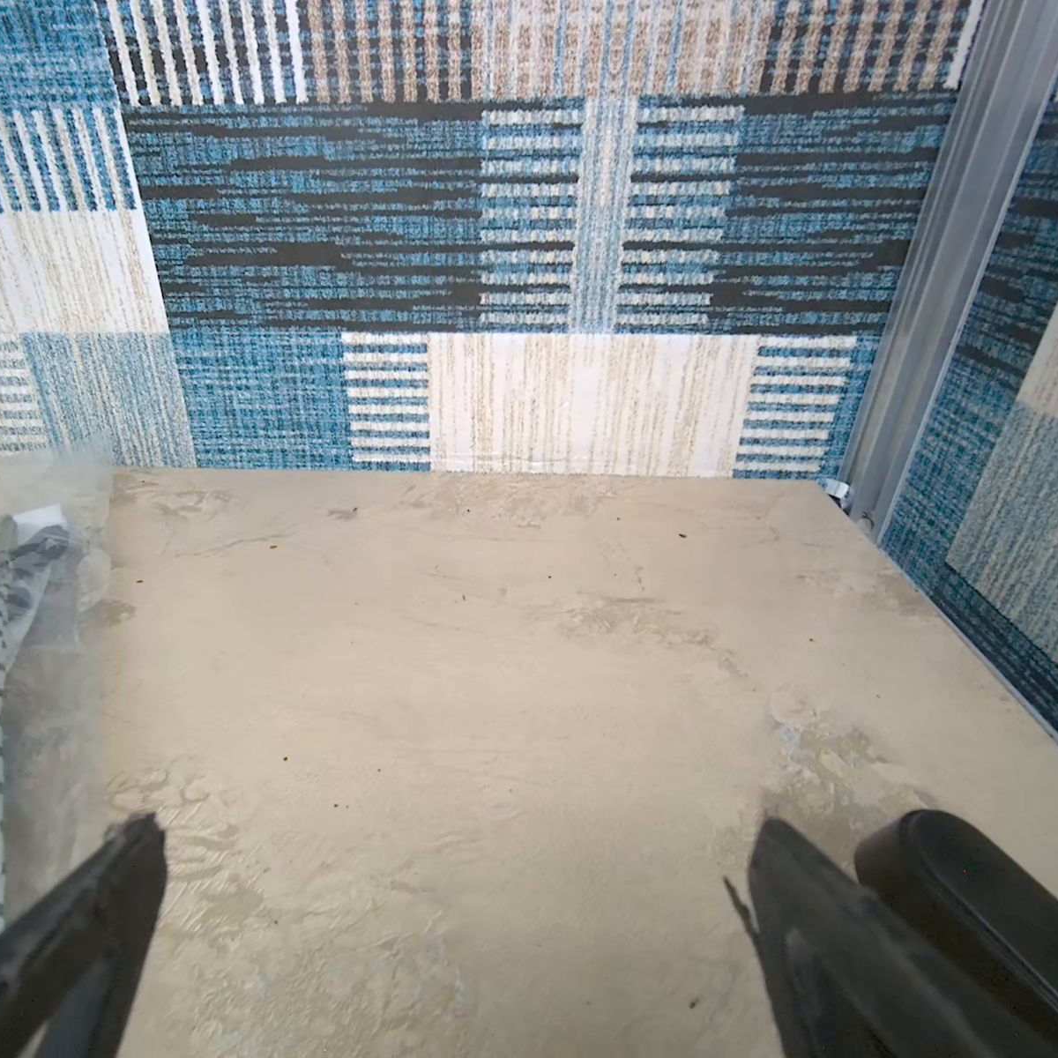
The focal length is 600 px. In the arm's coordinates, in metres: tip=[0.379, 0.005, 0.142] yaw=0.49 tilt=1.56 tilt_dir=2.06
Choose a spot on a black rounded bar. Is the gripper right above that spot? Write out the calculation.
Black rounded bar: at (977, 917)
Going straight down, the gripper lands: below the picture
Error right in the picture ≈ 0.130 m
Error up in the picture ≈ 0.031 m
Picture right, in the arm's axes = (cos(yaw), sin(yaw)) = (cos(0.49), sin(0.49)) = (0.882, 0.471)
Picture up, in the arm's axes = (-sin(yaw), cos(yaw)) = (-0.471, 0.882)
Move = error right * picture right + error up * picture up = 0.130 * (0.882, 0.471) + 0.031 * (-0.471, 0.882) = (0.100, 0.089) m
New position = tip + move = (0.379, 0.005) + (0.100, 0.089) = (0.479, 0.094) m
Distance to move = sqrt(0.100^2 + 0.089^2) = 0.134 m
Lined up (within 0.02 m)? 0.134 >= 0.02, so no
